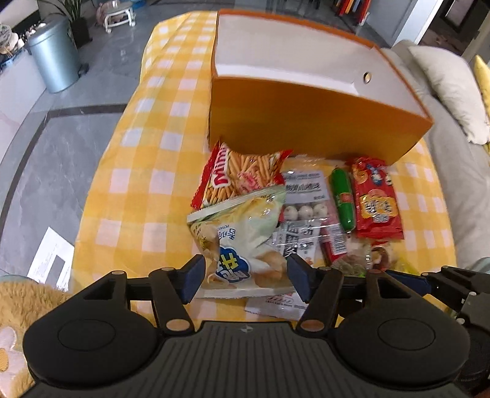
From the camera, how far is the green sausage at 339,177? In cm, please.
~27.1 centimeters.
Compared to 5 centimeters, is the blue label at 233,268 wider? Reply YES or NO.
NO.
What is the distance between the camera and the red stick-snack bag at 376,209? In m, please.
~0.256 meters.
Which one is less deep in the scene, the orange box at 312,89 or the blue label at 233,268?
The blue label.
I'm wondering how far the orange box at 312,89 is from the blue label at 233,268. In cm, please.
~17.3 centimeters.
